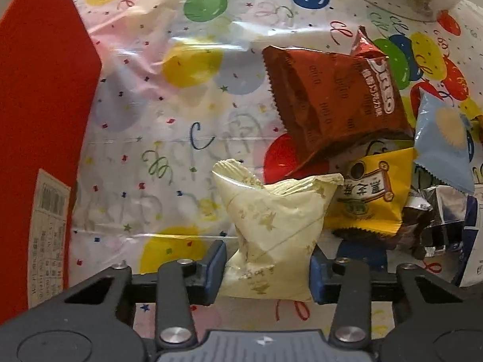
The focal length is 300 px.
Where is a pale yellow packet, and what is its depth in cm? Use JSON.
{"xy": [279, 219], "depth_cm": 12.8}
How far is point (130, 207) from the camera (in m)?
0.17
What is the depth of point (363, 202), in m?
0.15
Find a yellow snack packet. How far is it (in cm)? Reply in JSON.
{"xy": [371, 197], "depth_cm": 14.9}
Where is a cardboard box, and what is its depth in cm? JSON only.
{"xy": [24, 64], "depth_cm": 9.7}
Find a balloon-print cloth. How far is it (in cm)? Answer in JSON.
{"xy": [179, 18], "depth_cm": 21.1}
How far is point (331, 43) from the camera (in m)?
0.22
